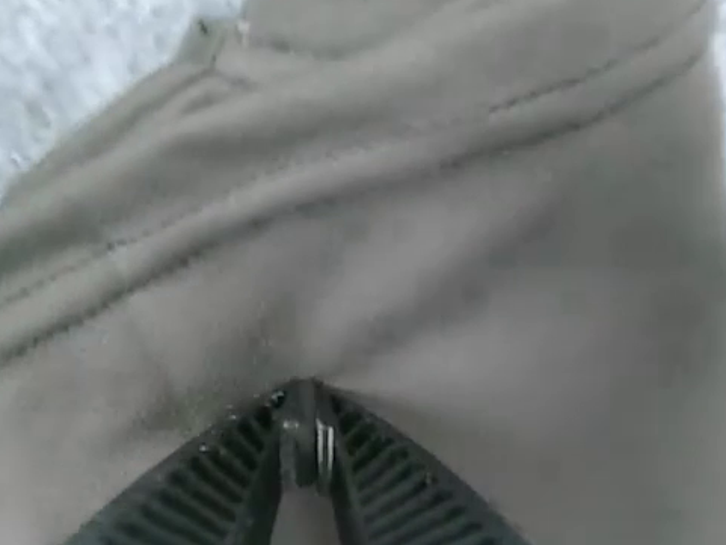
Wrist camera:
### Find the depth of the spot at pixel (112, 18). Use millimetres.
125 mm

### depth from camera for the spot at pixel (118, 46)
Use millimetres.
126 mm

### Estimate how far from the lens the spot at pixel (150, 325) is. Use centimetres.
12.7 cm

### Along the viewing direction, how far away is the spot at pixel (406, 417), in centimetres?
13.3 cm

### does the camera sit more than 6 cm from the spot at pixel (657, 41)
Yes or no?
yes

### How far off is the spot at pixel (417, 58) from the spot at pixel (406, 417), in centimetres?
6.8 cm

